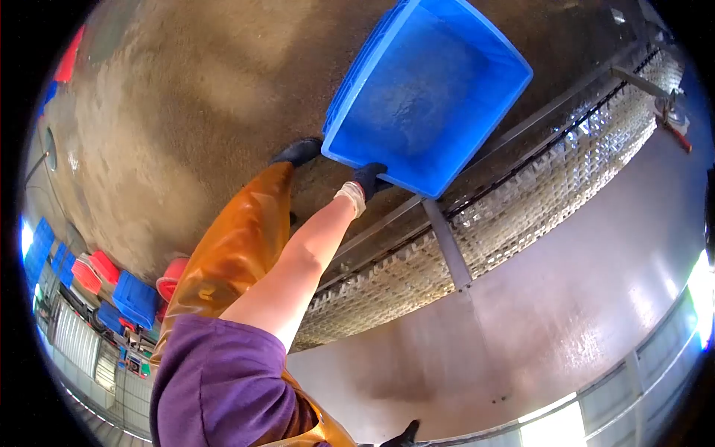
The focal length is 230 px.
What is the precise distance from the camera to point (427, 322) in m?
0.590

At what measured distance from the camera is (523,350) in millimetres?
373

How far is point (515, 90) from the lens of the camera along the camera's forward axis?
42.4cm

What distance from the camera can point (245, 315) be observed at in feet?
0.591

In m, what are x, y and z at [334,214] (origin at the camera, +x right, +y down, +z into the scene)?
(-0.070, -0.012, 0.406)

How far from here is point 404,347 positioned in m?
0.590

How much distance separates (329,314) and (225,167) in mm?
1000

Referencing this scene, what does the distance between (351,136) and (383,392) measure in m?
0.727

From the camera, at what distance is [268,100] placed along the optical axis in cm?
68.1

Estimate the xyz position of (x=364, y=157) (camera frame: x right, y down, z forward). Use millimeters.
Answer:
(-24, -168, 585)

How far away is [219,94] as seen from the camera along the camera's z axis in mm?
617

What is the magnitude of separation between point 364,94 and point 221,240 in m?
0.524

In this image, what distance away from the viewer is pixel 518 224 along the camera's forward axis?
0.927 metres

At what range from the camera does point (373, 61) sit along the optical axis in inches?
20.53

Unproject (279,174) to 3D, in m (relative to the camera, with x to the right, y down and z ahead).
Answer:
(-0.294, -0.147, 0.661)
